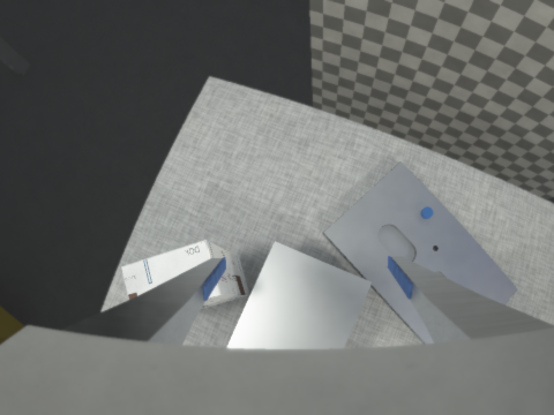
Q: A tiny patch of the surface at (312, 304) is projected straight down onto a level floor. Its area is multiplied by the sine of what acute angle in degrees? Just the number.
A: 90
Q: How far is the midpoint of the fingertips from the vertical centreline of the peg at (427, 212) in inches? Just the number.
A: 4.5
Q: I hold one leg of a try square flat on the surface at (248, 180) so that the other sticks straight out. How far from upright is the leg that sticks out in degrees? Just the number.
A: 0
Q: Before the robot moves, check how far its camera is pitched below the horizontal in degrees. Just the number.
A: 76
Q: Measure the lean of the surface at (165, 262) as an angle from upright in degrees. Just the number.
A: 90
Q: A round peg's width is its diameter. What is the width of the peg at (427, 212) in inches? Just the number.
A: 0.4
